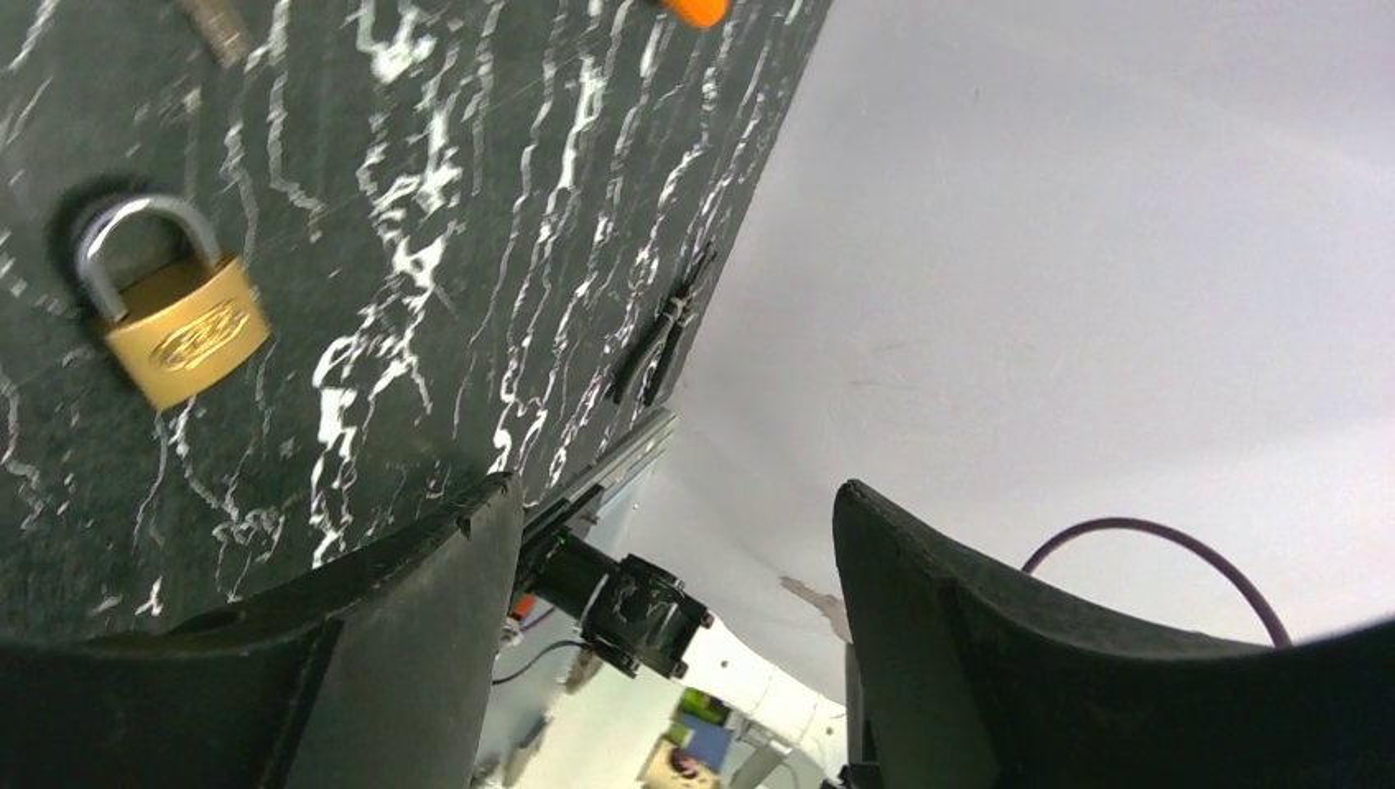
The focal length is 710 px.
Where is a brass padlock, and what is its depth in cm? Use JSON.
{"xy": [181, 324], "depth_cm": 18.1}
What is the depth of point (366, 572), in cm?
9.0
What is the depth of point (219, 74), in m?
0.172
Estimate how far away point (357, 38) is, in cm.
20.3
